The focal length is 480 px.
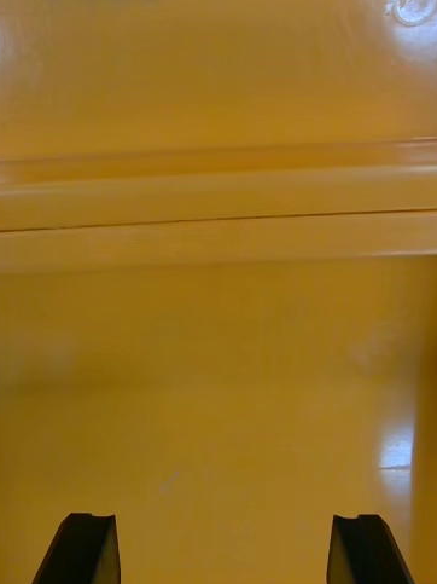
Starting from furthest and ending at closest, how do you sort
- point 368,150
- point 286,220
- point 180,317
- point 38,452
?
point 38,452 → point 180,317 → point 368,150 → point 286,220

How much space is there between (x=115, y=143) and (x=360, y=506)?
237mm

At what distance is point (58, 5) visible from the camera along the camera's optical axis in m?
0.194

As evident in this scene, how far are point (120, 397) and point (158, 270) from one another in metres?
0.073

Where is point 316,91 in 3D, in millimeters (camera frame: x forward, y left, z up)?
(203, -42, 86)

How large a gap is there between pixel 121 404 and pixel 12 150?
134 millimetres

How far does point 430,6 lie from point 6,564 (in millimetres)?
368

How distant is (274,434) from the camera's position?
0.843 ft

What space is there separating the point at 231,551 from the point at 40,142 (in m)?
0.249

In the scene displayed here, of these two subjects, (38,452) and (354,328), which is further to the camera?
(38,452)

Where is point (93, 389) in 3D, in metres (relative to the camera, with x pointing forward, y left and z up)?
(0.249, 0.065, -0.051)

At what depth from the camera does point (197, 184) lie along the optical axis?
154 mm

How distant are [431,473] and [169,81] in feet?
0.806

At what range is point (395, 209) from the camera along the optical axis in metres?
0.155

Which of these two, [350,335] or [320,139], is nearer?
[320,139]

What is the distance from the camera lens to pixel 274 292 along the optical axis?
0.759 feet

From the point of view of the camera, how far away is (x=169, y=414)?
253mm

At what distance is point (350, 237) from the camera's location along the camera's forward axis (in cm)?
15.9

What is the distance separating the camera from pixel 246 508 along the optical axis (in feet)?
0.896

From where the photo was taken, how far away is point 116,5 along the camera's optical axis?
0.194 meters

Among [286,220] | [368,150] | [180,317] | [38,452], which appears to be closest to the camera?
[286,220]

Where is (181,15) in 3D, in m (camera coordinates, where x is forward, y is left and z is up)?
(0.194, 0.015, 0.113)
